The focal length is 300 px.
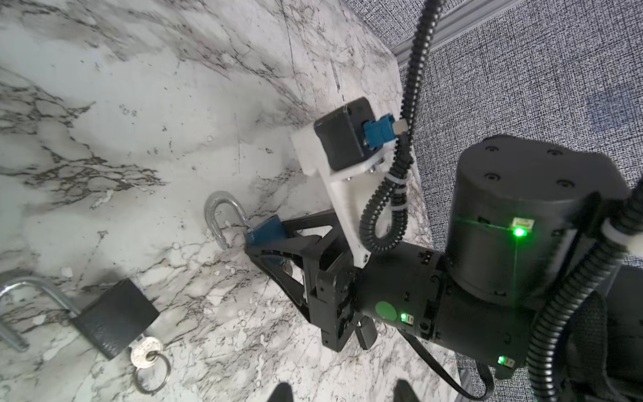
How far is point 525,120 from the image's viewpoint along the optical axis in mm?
604

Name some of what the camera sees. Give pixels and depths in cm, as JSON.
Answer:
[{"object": "ringed key", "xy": [146, 354], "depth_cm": 18.0}, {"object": "black padlock", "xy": [117, 318], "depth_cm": 16.9}]

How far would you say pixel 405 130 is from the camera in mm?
166

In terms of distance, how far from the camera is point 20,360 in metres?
0.147

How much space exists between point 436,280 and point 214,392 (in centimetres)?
17.1

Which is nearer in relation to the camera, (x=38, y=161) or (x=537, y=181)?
(x=537, y=181)

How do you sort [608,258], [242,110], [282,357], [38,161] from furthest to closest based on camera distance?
1. [242,110]
2. [282,357]
3. [38,161]
4. [608,258]

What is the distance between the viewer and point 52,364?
15.4cm

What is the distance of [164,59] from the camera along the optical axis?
247 millimetres

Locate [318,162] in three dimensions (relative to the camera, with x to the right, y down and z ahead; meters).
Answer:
(0.000, -0.021, 0.188)

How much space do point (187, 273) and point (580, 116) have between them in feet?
2.305

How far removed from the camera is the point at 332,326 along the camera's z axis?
0.192 meters

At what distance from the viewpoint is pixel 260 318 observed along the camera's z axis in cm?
25.4

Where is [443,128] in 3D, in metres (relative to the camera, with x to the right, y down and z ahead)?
(0.290, -0.157, 0.704)

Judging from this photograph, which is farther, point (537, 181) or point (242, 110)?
point (242, 110)

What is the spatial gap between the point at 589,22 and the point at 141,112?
29.38 inches

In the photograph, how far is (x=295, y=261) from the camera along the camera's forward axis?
0.206m

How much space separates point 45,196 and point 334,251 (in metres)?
0.163
